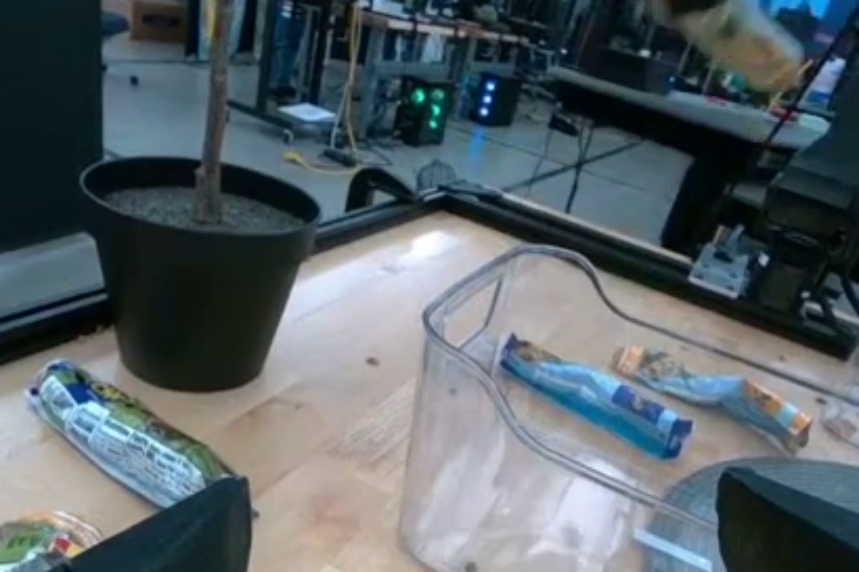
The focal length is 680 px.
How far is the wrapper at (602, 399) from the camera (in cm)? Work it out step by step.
Physical size ≈ 13.1 cm
Endpoints: (505, 346), (681, 443)
Apparent size = √((681 − 505)² + (443 − 346)²) = 201 px
Distance from the camera = focal length × physical size / apparent size = 680 × 13.1 / 201 = 44.3 cm
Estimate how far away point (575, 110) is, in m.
1.278
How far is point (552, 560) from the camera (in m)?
0.313
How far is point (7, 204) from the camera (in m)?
2.213
